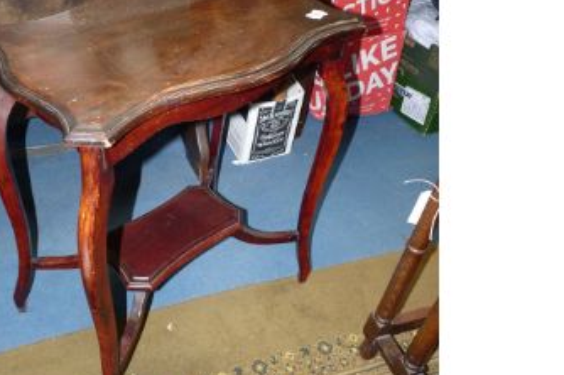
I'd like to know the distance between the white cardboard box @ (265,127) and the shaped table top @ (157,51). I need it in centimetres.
About 90.4 centimetres
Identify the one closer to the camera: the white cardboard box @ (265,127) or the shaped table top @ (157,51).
The shaped table top
